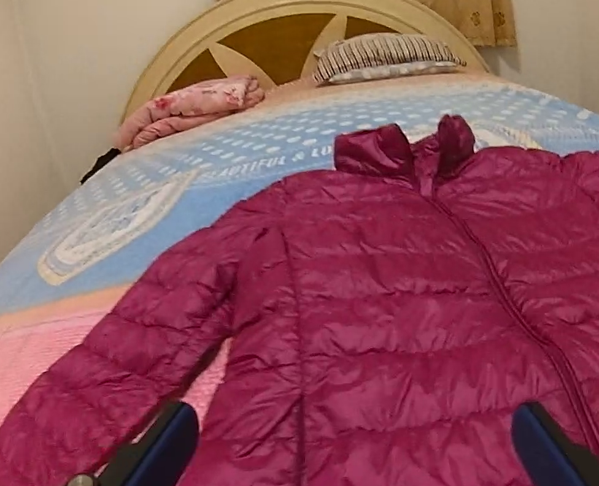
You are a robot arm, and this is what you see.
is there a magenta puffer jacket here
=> Yep
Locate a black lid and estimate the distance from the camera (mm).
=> This image doesn't seem to have a black lid in it.
